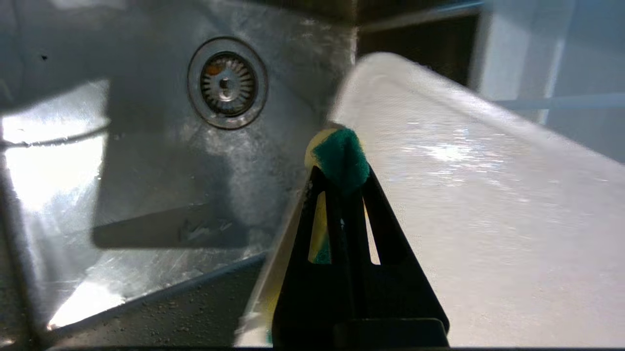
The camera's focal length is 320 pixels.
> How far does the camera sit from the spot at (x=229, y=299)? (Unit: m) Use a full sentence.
The estimated depth of the spot at (x=229, y=299) from the camera is 0.452m.
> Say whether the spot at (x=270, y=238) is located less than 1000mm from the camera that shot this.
Yep.
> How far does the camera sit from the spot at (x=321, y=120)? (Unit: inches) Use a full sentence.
The distance between the lens and the spot at (x=321, y=120) is 22.6in.
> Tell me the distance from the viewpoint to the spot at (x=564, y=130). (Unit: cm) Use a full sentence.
The camera sees the spot at (x=564, y=130) at a depth of 51.6cm.
